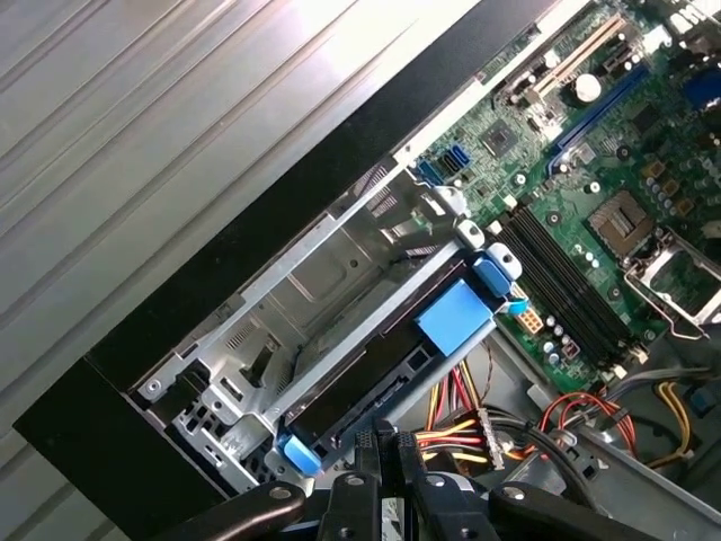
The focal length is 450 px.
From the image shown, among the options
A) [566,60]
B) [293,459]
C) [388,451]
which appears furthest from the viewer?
[566,60]

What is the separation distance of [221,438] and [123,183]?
22.6cm

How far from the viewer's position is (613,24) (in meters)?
0.32

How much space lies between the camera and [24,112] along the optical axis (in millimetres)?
308

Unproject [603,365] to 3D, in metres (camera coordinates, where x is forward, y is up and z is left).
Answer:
(0.328, -0.066, -0.180)

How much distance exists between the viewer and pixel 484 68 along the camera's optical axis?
6.59 inches

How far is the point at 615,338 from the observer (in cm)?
32.9

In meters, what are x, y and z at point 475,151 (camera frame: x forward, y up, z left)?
(0.321, 0.090, -0.083)

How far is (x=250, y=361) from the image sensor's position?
0.739ft

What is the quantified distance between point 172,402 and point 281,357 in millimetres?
129

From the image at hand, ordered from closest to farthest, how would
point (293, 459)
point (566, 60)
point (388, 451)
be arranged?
1. point (388, 451)
2. point (293, 459)
3. point (566, 60)

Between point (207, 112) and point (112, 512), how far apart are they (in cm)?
26.3

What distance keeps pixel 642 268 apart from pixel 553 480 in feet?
0.55

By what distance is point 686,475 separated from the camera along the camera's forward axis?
34.9cm

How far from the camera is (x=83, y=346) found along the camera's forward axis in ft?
1.05

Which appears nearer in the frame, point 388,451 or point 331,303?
point 388,451

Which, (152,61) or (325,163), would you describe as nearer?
(325,163)

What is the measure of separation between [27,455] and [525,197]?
0.40 m

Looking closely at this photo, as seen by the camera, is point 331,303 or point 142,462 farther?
point 331,303

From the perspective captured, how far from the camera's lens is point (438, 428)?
0.30 meters

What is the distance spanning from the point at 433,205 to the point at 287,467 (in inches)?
4.83

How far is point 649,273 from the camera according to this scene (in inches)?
12.89

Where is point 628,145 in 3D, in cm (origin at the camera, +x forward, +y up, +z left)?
(33.2, 9.8, -20.1)
